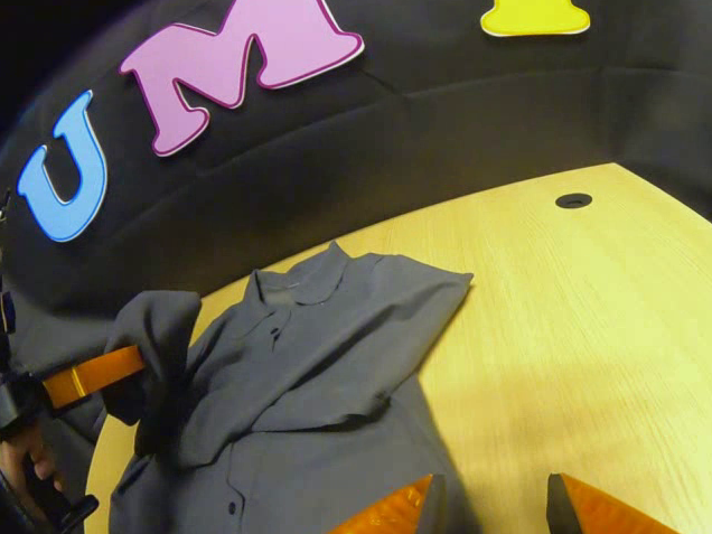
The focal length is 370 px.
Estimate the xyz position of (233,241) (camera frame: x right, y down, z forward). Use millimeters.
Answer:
(-246, -64, 680)

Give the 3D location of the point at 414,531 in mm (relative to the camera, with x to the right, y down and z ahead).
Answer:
(10, 91, 82)

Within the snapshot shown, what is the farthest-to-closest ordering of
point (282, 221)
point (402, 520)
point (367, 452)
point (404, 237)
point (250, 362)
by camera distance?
point (282, 221) > point (404, 237) > point (250, 362) > point (367, 452) > point (402, 520)

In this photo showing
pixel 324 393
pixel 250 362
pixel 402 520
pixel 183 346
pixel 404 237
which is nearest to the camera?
pixel 402 520

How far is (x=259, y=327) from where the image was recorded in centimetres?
53.3

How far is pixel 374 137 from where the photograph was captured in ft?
1.73

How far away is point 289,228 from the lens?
665 millimetres

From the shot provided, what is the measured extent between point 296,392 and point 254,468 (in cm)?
9.7

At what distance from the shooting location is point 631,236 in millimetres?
321

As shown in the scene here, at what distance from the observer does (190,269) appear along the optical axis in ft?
2.40

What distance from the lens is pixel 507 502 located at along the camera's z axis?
16.1 centimetres

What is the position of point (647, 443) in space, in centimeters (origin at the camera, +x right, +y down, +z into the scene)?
(17.2, 12.2, 13.9)

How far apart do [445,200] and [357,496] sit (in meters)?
0.54

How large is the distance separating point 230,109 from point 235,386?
0.44m

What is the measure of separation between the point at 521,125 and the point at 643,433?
0.52 meters

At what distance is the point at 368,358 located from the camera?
0.31 m

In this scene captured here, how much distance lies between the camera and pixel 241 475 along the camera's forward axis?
0.29 m

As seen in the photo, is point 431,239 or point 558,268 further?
point 431,239

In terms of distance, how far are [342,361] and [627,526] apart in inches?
11.66

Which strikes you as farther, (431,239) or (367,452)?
(431,239)

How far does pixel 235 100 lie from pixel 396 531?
583mm

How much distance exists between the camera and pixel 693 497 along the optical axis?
0.09 m

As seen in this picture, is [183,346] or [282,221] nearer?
[183,346]
